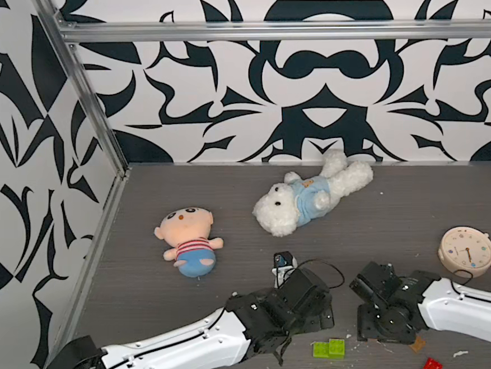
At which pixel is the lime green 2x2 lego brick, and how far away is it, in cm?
(338, 346), 86.8 cm
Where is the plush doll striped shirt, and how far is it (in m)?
(188, 229), 0.989 m
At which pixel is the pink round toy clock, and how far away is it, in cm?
(463, 249), 101.7 cm
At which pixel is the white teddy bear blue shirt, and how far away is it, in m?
(283, 207), 1.020 m
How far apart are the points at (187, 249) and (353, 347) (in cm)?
42.2
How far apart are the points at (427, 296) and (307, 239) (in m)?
0.483
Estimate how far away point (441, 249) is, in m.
1.017
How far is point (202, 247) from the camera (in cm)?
97.1
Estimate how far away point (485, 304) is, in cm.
55.6
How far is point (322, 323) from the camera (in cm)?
75.1
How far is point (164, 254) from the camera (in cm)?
95.9
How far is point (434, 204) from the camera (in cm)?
112.5
